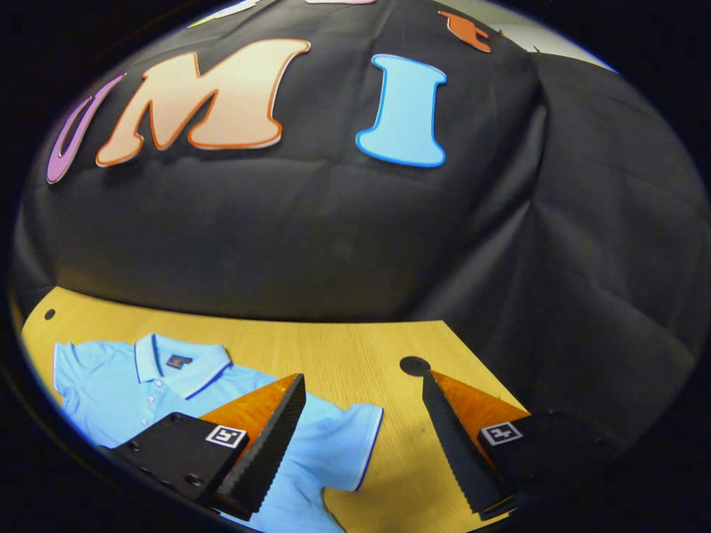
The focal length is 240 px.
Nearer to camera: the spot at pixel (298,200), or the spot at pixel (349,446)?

The spot at pixel (349,446)

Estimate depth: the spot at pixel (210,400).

21.8 cm

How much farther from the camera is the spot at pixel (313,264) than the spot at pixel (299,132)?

10.1 cm

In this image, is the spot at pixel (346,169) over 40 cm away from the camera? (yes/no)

No

